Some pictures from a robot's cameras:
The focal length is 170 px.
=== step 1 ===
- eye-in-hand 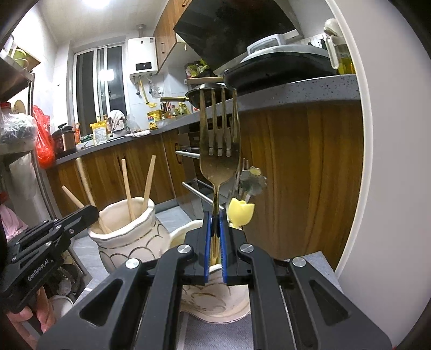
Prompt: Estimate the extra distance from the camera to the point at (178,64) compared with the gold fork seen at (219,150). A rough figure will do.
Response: 144 centimeters

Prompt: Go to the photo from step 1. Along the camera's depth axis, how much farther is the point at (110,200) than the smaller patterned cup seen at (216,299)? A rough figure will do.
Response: 118 centimeters

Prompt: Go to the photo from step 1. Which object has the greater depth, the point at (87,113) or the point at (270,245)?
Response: The point at (87,113)

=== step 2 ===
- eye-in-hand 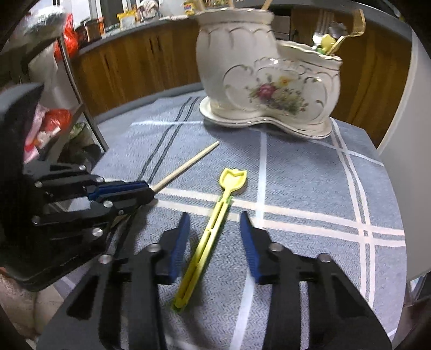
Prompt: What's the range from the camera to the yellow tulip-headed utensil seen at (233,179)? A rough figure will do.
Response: 16 centimeters

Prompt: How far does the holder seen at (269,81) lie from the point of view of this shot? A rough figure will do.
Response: 14 centimeters

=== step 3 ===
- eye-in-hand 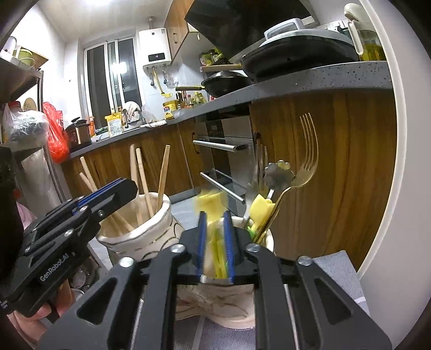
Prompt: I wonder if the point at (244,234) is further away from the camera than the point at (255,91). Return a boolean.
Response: False

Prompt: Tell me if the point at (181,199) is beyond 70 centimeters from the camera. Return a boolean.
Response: True

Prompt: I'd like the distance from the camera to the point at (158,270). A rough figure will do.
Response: 6 centimeters

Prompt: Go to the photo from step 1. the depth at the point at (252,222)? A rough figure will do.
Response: 57 centimeters

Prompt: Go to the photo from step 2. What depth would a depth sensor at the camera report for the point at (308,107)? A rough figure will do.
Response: 14 centimeters

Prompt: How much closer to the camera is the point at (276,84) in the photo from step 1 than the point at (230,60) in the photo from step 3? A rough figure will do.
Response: 86 centimeters

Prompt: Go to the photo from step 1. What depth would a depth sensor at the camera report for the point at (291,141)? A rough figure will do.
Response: 34 centimeters

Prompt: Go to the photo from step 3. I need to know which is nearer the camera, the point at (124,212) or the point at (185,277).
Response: The point at (185,277)

